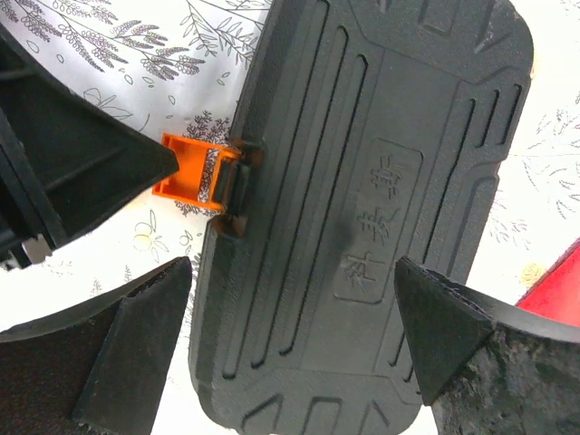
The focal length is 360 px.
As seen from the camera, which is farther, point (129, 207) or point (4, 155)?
point (129, 207)

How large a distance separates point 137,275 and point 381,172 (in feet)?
0.51

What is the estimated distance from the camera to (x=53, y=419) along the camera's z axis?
0.07 meters

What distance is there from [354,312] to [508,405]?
0.11 m

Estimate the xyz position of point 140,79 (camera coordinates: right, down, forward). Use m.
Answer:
(-0.085, -0.080, 0.197)

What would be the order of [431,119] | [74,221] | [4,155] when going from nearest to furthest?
1. [4,155]
2. [74,221]
3. [431,119]

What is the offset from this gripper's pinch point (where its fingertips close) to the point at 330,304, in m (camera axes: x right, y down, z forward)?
(0.019, 0.021, 0.022)

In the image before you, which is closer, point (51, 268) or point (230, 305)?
point (230, 305)

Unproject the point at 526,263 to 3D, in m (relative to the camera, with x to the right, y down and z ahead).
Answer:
(0.187, 0.033, 0.282)

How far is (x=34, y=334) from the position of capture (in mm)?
69

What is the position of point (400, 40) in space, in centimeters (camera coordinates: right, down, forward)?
(4.8, -8.2, 15.8)

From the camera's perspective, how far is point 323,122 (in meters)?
0.15

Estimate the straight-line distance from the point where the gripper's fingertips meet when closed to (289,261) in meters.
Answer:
0.01

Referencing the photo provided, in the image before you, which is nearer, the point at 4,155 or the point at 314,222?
the point at 4,155

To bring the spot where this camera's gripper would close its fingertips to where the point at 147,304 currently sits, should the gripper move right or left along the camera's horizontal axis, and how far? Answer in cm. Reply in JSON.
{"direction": "left", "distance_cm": 4.3}

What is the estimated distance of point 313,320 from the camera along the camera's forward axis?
0.17m

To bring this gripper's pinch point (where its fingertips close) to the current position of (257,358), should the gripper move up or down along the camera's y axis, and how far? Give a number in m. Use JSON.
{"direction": "down", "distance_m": 0.046}

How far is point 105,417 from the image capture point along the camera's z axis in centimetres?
8.4

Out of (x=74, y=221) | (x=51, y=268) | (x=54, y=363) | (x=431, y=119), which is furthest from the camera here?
(x=51, y=268)

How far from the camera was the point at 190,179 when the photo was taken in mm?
206

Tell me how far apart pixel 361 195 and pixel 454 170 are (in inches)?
2.03

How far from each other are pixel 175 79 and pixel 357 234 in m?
0.14

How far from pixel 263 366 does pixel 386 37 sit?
161 mm

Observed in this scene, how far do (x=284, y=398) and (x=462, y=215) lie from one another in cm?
12.9

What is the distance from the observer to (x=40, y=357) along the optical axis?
6.2 centimetres

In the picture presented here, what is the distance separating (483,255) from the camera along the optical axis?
0.890 ft

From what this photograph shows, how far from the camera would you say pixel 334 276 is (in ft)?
0.56
